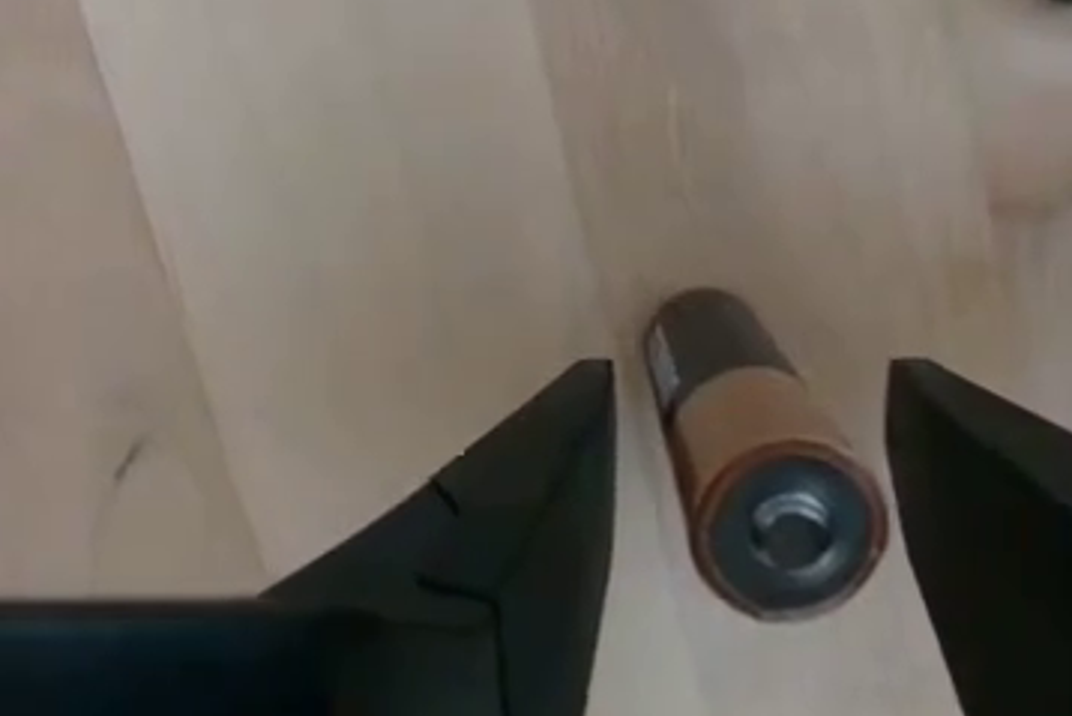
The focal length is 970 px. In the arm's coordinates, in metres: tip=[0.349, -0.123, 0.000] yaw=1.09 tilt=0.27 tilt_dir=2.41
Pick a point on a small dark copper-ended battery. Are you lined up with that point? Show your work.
Small dark copper-ended battery: at (786, 510)
Spot straight below the gripper: (755, 397)
Offset right in the image ~ -0.003 m
Offset up in the image ~ 0.002 m
Image right, in the arm's axes = (cos(yaw), sin(yaw)) = (cos(1.09), sin(1.09)) = (0.462, 0.887)
Image up, in the arm's axes = (-sin(yaw), cos(yaw)) = (-0.887, 0.462)
Move = offset right * image right + offset up * image up = -0.003 * (0.462, 0.887) + 0.002 * (-0.887, 0.462) = (-0.003, -0.002) m
New position = tip + move = (0.349, -0.123) + (-0.003, -0.002) = (0.346, -0.125) m
Distance to move = sqrt((-0.003)**2 + (-0.002)**2) = 0.004 m
Lined up (within 0.02 m)? 0.004 < 0.02, so yes
